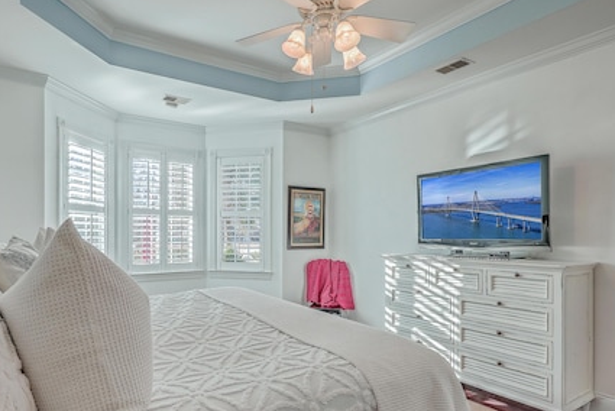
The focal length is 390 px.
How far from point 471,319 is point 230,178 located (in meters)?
2.95

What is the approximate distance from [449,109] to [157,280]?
11.3 ft

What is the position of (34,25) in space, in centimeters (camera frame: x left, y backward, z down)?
(172, -234, -112)

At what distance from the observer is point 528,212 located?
2941mm

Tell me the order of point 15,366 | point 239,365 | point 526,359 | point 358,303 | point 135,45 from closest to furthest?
1. point 15,366
2. point 239,365
3. point 526,359
4. point 135,45
5. point 358,303

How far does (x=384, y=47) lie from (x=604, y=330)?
2.60 m

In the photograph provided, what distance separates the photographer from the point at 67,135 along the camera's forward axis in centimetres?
339

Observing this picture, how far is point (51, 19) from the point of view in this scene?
2.37 m

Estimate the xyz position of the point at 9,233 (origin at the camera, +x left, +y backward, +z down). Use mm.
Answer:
(2346, -2785, 222)

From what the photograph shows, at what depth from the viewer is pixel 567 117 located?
9.89ft

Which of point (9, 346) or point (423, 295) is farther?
point (423, 295)

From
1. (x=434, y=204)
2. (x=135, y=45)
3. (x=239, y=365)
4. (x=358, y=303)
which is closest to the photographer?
(x=239, y=365)

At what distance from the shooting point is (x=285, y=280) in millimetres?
4407

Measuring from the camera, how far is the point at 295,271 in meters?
4.50

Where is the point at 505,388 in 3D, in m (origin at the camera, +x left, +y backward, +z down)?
(-1.31, -2.67, 1.24)

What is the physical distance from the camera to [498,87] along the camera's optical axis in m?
3.43

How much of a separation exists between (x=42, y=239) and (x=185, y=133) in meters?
3.19

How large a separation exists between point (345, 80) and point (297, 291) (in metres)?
2.34

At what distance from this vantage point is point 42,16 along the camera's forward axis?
2.29 meters

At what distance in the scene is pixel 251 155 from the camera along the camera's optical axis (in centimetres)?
461

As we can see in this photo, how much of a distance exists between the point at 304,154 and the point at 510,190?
2.32 m

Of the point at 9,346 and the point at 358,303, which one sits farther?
the point at 358,303

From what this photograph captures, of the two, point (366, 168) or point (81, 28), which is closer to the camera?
point (81, 28)
